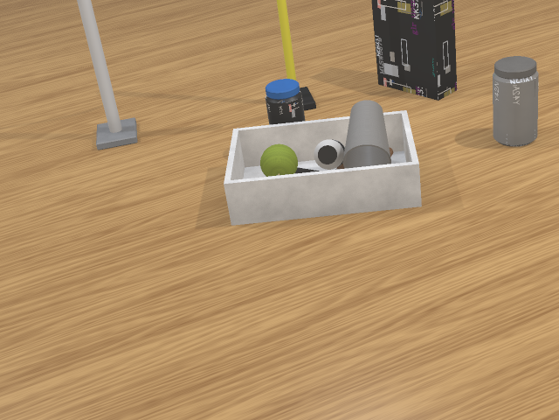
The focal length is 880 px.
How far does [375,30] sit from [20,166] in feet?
2.422

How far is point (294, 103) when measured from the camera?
152.0cm

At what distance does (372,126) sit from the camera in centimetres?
138.5

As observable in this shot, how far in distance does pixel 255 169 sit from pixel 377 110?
253 mm

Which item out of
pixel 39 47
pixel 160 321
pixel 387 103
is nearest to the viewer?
pixel 160 321

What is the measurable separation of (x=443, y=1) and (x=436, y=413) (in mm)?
895

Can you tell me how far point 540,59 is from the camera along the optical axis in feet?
5.945

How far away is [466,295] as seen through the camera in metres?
1.159

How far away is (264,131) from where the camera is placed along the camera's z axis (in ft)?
4.996

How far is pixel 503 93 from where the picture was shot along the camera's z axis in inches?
57.24

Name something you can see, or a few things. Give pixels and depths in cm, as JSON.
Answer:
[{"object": "bottle", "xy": [329, 154], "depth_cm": 138.8}, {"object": "cup", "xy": [366, 134], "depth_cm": 136.9}, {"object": "jar", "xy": [515, 101], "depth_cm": 145.1}]

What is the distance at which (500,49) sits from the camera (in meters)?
1.891

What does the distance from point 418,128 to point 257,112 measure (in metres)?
0.342

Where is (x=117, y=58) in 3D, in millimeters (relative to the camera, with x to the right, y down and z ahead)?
(-395, -370, 2164)

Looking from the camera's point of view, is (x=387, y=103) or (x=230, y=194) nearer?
(x=230, y=194)

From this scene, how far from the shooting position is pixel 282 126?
151.7cm

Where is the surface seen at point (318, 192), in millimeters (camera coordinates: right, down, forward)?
(60, -28, 1362)

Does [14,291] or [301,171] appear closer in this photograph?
[14,291]
